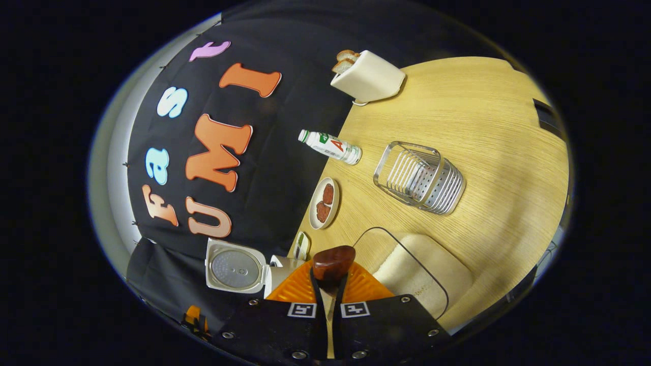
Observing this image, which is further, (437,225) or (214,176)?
(214,176)

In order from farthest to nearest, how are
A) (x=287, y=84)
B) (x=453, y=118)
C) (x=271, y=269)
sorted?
(x=287, y=84) > (x=271, y=269) > (x=453, y=118)

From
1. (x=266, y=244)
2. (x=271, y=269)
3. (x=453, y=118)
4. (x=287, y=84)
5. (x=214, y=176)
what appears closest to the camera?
(x=453, y=118)

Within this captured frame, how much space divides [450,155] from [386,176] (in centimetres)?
16.5

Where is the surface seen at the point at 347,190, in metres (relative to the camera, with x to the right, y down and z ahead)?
(0.064, 0.016, 0.506)

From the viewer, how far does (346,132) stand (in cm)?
64.1

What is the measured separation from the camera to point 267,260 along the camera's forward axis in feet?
3.250

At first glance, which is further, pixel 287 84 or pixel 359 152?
pixel 287 84

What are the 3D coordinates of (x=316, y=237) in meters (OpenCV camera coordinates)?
(-0.043, 0.229, 0.614)

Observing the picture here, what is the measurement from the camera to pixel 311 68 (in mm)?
580

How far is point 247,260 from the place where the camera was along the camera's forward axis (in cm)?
46.5

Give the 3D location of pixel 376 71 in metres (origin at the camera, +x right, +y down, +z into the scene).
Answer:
(0.129, -0.341, 0.314)

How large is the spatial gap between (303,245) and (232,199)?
455mm

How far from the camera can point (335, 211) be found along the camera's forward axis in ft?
1.669

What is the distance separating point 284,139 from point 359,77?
0.476m

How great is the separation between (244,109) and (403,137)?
0.660 metres

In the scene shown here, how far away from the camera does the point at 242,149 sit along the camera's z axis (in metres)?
0.669

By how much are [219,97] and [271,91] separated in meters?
0.258

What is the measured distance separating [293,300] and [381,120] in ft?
1.651

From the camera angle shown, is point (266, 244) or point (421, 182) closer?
point (421, 182)

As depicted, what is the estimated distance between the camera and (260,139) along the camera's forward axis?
2.218 ft

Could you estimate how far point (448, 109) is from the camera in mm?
220

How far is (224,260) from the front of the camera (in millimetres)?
413
